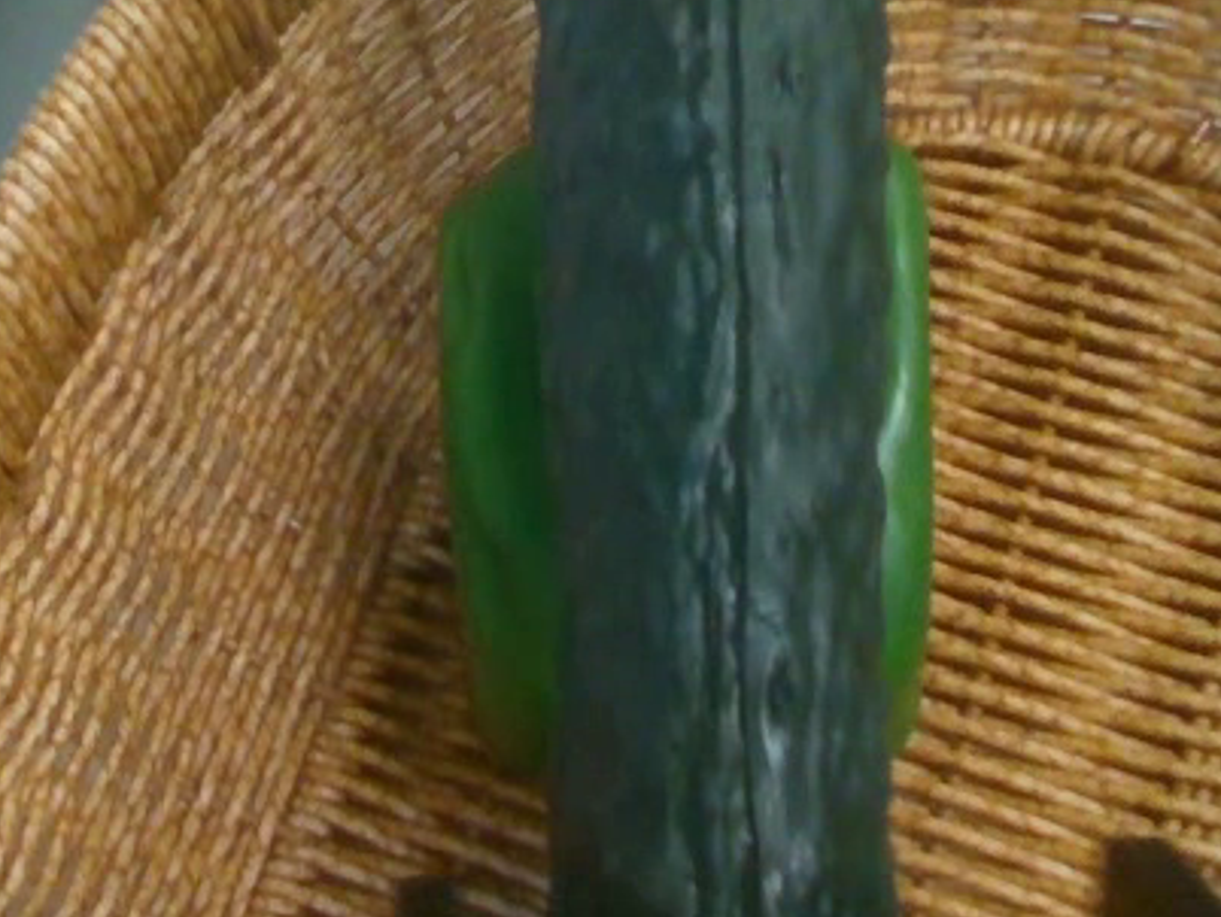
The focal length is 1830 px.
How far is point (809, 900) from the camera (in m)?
0.172
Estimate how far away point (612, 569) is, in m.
0.181
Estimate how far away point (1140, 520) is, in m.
0.268
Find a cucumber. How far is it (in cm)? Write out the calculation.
Location: (715, 511)
Endpoints: (562, 566), (878, 565)
Span in pixels = √((878 - 562)² + (566 - 565)²) = 316 px
Real span ≈ 3.1 cm
Depth = focal length × real span / span in pixels = 1830 × 3.1 / 316 = 18.0 cm
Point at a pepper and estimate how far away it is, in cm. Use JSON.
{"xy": [493, 511], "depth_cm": 22.0}
